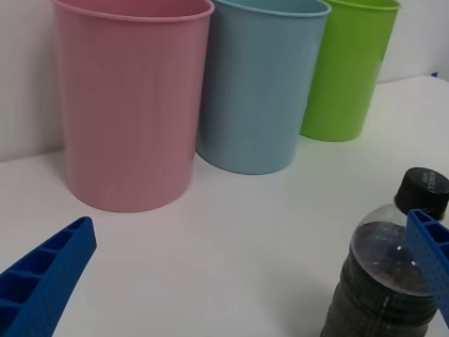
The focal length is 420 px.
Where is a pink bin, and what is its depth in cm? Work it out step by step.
Pixel: (130, 78)
Endpoints: (61, 97), (199, 97)
Apparent span = 199 − 61 = 138 px
True span ≈ 14.3 cm
Depth = focal length × true span / apparent span = 420 × 14.3 / 138 = 43.5 cm
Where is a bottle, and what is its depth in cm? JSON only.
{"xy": [378, 317], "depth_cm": 27.7}
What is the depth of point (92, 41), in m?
0.378
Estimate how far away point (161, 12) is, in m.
0.514
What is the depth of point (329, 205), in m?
0.533
